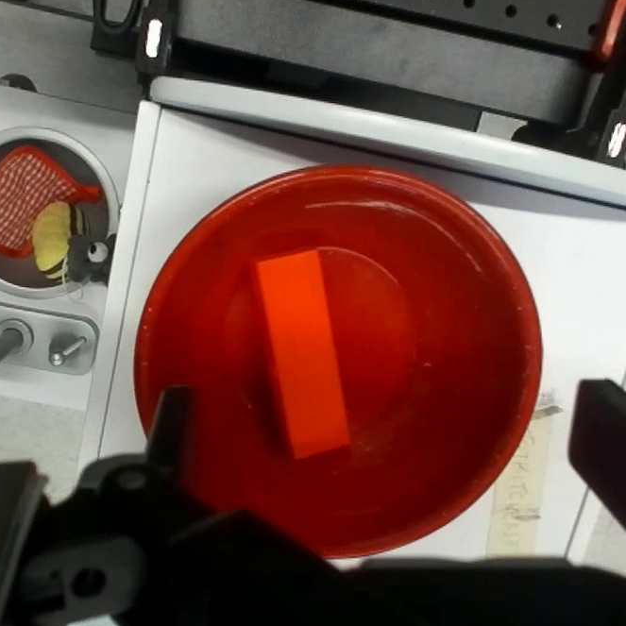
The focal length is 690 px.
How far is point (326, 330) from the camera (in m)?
0.30
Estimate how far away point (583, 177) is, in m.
0.26
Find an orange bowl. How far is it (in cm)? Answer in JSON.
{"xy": [406, 336], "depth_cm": 31.8}
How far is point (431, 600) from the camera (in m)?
0.09
